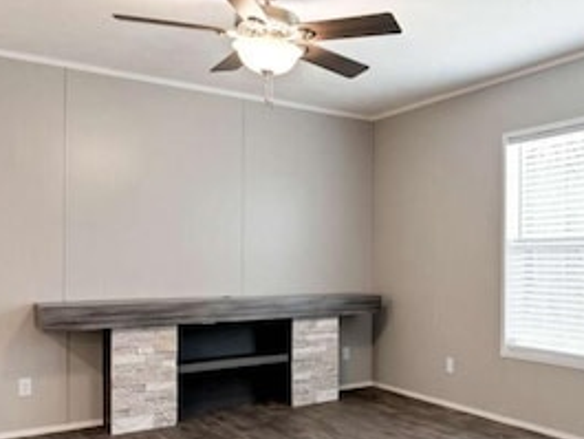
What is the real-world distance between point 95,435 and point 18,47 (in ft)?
8.74

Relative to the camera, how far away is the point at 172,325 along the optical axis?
5.01 meters

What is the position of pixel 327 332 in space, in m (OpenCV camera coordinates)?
(0.33, 0.97, 5.61)

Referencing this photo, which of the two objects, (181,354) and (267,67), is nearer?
(267,67)

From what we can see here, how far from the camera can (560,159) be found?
4232mm

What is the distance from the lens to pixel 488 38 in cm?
394

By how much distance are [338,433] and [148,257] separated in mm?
2010

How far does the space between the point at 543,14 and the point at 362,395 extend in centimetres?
361

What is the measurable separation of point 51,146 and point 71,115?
266 millimetres

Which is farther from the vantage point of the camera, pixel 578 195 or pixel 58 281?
pixel 58 281

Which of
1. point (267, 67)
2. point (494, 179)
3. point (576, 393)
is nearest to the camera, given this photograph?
point (267, 67)

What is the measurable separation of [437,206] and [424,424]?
5.95ft

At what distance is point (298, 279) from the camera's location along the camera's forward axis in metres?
5.95

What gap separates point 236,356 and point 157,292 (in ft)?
2.68

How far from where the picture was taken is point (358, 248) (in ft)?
20.4

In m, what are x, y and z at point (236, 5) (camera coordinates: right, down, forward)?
(-0.20, -0.90, 2.92)

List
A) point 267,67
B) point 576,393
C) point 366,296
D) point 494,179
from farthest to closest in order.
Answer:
point 366,296 → point 494,179 → point 576,393 → point 267,67

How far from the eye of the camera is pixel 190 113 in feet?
18.2

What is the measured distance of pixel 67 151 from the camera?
513cm

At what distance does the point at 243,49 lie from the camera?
128 inches

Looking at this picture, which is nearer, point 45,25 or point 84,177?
point 45,25

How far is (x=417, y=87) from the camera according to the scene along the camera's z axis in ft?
16.9

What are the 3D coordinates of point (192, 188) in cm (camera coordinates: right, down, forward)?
(-74, -23, 553)
